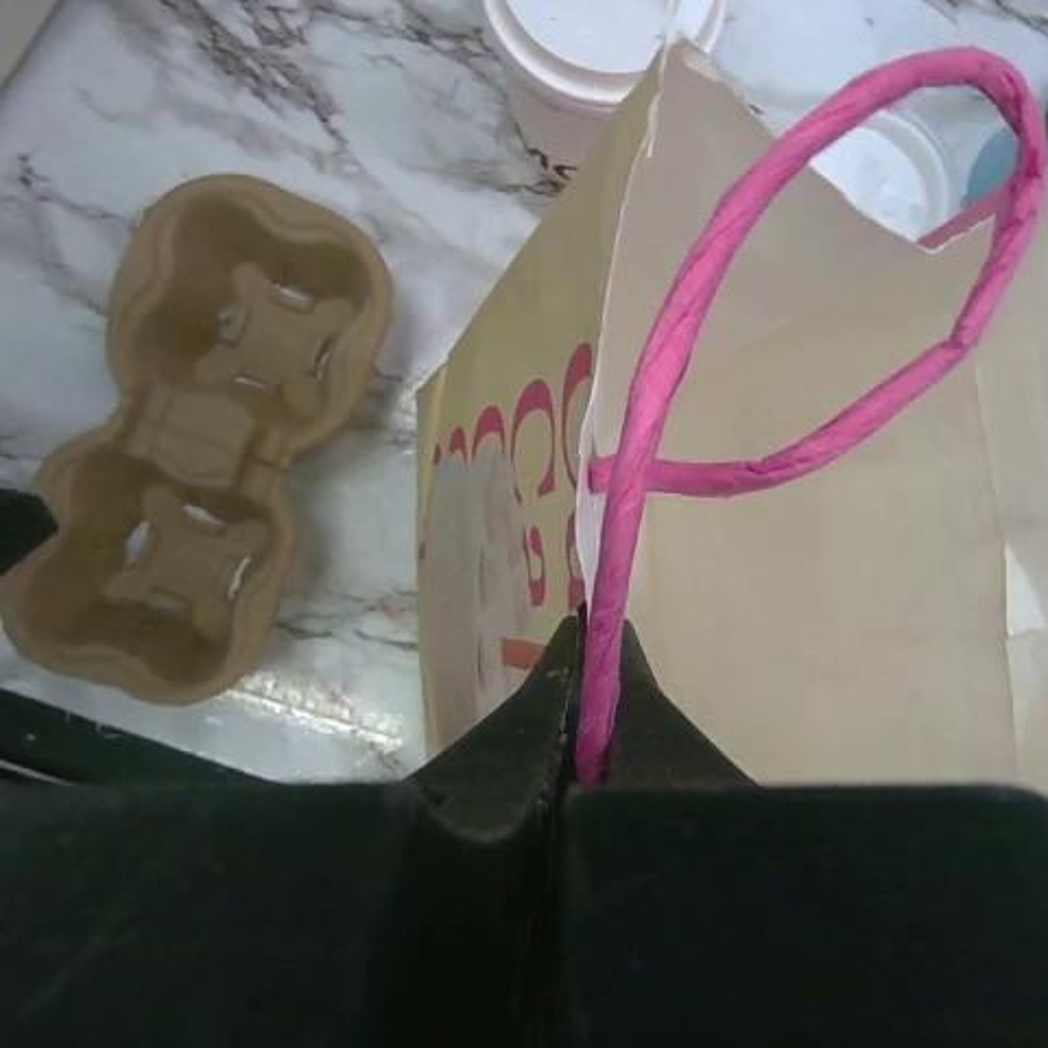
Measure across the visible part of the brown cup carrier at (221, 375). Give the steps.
Physical size ~ 21.1 cm
Edges: (102, 682), (293, 194)
Size in the image = sqrt((293 - 102)**2 + (682 - 194)**2) = 524 px
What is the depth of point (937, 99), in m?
0.437
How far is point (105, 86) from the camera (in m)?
0.381
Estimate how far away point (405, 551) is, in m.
0.396
